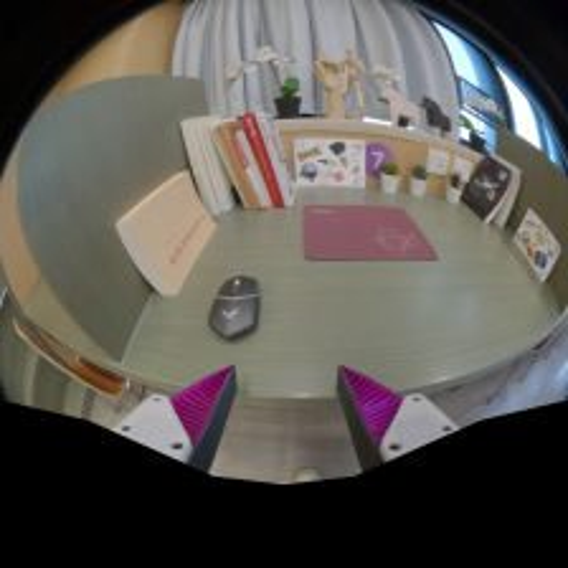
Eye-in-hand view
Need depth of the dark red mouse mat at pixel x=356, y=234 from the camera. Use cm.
It's roughly 41.6 centimetres from the lens.
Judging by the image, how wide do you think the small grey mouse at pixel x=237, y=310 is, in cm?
6.4 centimetres or so.
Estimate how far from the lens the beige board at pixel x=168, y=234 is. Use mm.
It's 336 millimetres away.
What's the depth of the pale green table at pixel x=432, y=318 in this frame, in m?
Its depth is about 0.261 metres.
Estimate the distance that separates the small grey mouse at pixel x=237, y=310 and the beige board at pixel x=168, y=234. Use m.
Roughly 0.192 metres in a straight line.
